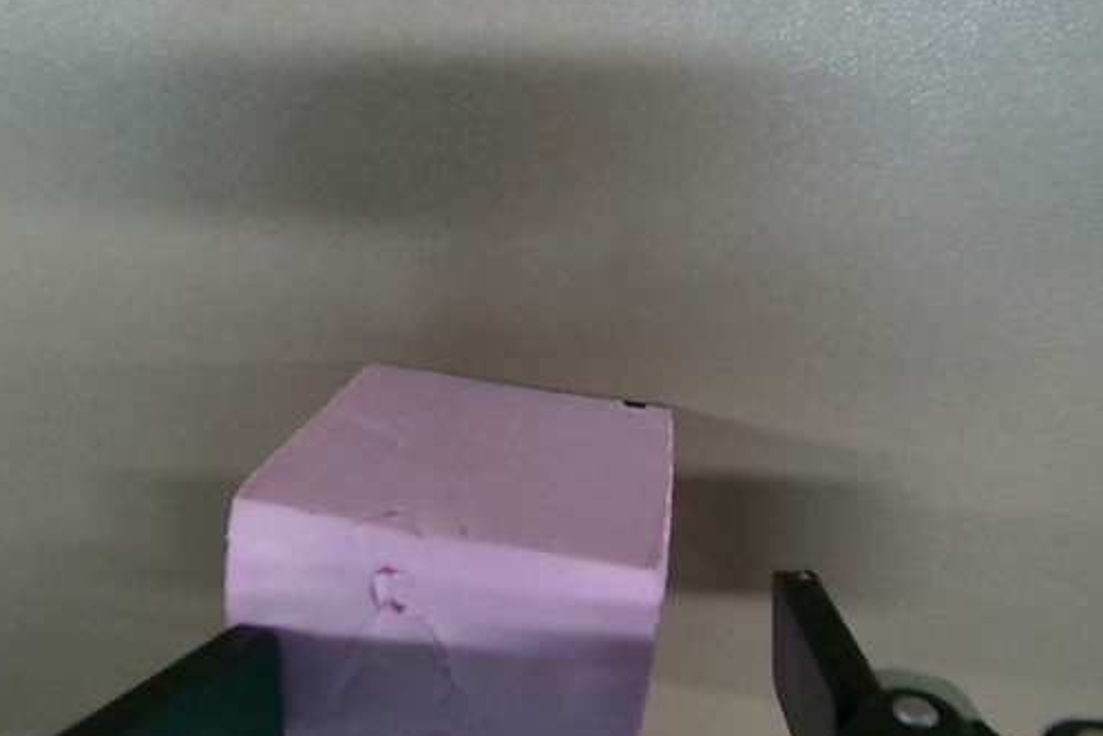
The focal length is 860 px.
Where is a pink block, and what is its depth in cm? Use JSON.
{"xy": [449, 547], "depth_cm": 11.8}
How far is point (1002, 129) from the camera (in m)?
0.149
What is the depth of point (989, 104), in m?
0.148
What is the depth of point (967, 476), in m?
0.165
